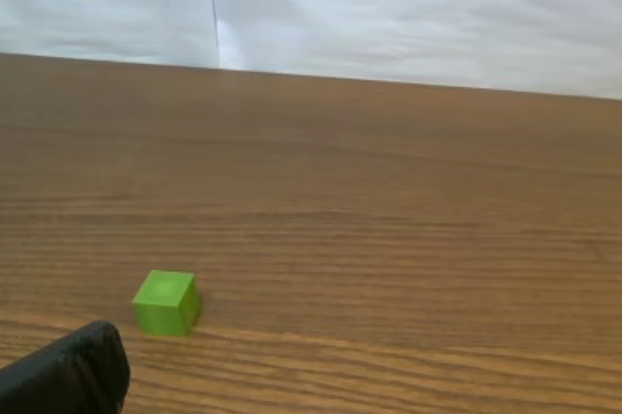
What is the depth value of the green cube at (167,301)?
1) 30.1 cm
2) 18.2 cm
1)
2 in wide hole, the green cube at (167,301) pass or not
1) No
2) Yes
2)
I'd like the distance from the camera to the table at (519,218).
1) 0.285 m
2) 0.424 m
2)
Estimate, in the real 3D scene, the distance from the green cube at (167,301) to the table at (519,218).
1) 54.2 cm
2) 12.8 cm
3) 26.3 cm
3)
